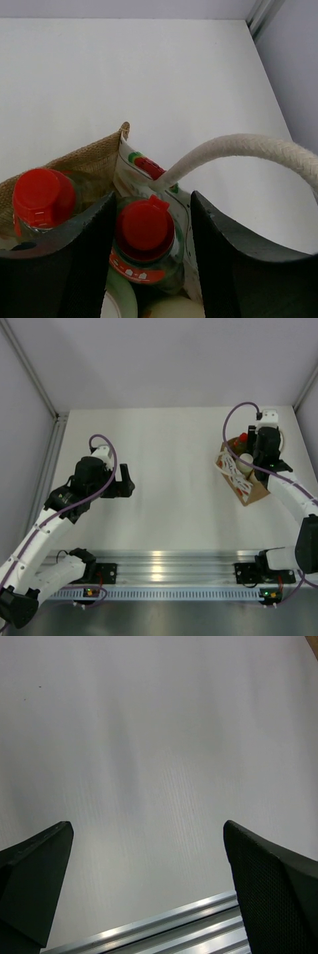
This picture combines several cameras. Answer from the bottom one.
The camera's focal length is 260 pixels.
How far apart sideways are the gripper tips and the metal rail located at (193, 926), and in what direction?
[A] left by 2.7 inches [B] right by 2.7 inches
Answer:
B
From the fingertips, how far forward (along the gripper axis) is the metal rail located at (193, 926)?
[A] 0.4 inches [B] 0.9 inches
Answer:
A
